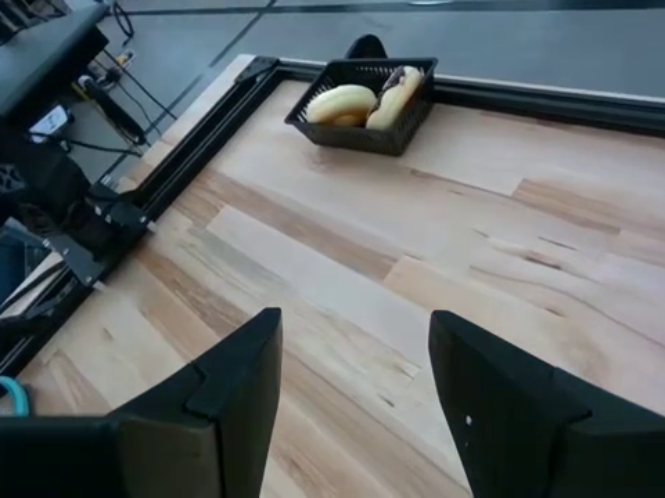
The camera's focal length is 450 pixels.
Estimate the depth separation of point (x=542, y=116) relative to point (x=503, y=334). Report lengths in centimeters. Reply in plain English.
by 10.2 cm

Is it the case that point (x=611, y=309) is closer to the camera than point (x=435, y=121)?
Yes

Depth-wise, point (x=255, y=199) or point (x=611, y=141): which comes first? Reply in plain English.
point (x=611, y=141)

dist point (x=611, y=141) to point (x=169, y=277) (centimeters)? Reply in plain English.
Approximately 49.4 cm.

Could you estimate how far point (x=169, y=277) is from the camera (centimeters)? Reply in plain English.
It's roughly 56.0 cm from the lens.

